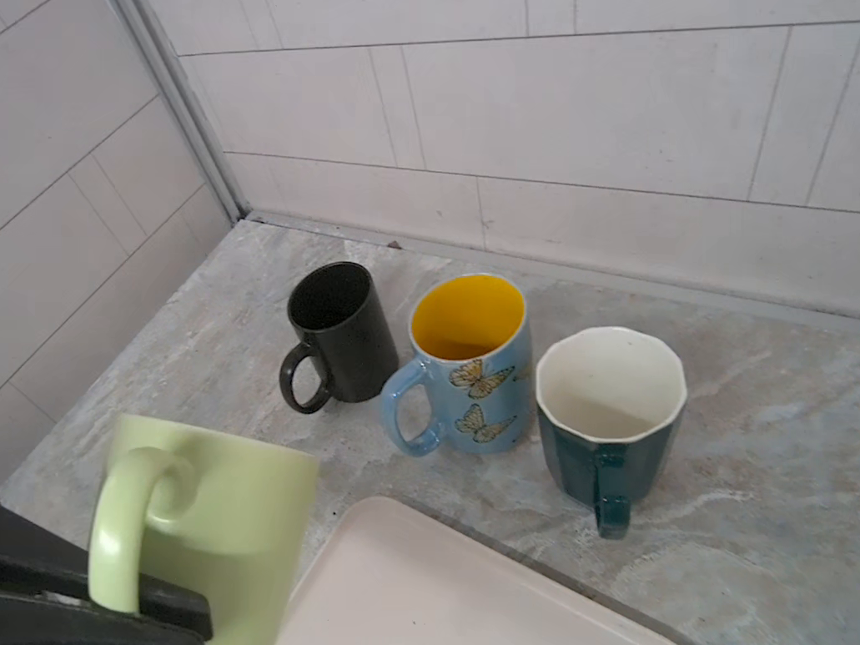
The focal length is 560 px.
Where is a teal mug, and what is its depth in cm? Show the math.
Pixel: (612, 385)
Edges: (570, 495), (632, 331)
Size in pixels = √((632 - 570)² + (495 - 331)²) = 175 px
Actual size ≈ 10.9 cm
Depth = focal length · actual size / size in pixels = 560 · 10.9 / 175 = 34.9 cm
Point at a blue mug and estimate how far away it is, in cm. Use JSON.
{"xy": [468, 323], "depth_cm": 44.9}
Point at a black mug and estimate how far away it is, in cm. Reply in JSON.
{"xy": [351, 347], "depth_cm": 49.1}
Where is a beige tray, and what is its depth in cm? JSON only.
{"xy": [418, 618], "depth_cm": 40.6}
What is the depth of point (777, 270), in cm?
47.1
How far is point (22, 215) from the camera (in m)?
0.64
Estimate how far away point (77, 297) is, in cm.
71.5
